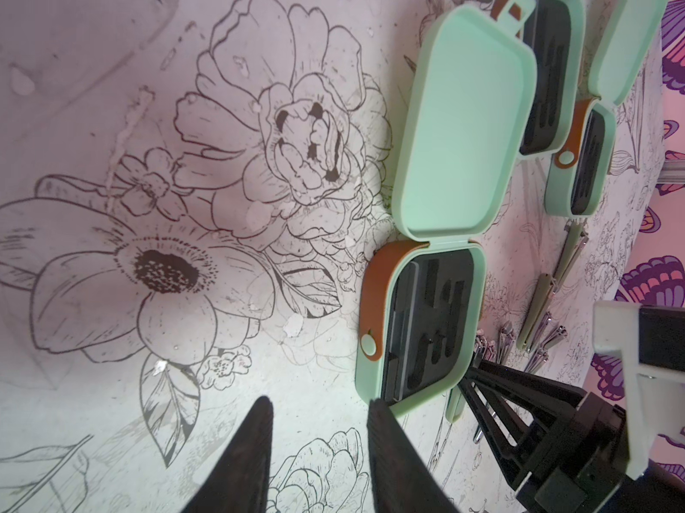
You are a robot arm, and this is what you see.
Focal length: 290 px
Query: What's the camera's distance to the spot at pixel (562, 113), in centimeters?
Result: 26.1 cm
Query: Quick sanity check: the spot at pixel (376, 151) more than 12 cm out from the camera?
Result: yes
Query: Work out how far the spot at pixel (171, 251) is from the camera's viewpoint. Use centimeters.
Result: 10.8 cm
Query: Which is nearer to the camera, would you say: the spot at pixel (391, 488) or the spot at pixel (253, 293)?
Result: the spot at pixel (391, 488)
